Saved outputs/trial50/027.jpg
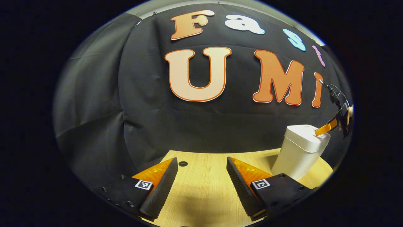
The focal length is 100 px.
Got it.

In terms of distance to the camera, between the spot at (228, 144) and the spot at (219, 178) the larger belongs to the spot at (228, 144).
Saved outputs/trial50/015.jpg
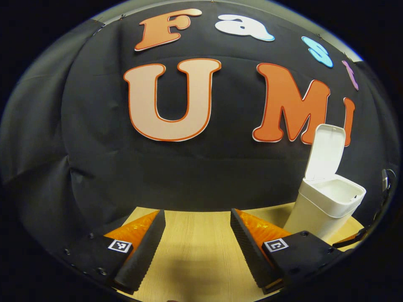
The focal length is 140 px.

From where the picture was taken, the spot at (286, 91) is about 14 in away.
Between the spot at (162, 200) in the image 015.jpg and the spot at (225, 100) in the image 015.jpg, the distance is 21 in.
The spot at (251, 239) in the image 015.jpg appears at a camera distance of 3 in.
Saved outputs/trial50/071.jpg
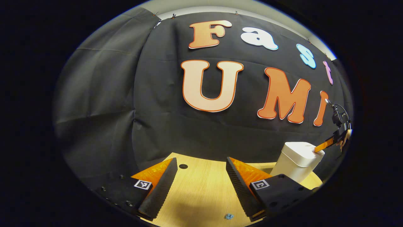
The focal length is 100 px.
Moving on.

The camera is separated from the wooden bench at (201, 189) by 14 in.
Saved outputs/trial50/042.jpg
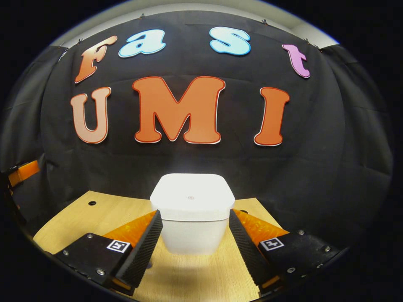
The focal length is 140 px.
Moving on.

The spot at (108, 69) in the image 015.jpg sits 13 in from the camera.
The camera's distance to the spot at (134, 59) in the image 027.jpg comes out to 13 in.
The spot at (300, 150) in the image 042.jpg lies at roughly 22 in from the camera.
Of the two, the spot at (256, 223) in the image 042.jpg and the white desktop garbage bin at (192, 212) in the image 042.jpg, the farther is the white desktop garbage bin at (192, 212) in the image 042.jpg.
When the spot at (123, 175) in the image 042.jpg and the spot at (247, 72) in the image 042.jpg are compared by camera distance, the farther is the spot at (123, 175) in the image 042.jpg.
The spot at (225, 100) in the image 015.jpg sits 15 in from the camera.
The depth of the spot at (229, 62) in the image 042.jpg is 16 in.
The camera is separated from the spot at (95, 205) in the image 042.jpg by 19 in.
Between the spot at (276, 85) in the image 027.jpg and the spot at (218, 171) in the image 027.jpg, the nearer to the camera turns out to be the spot at (276, 85) in the image 027.jpg.
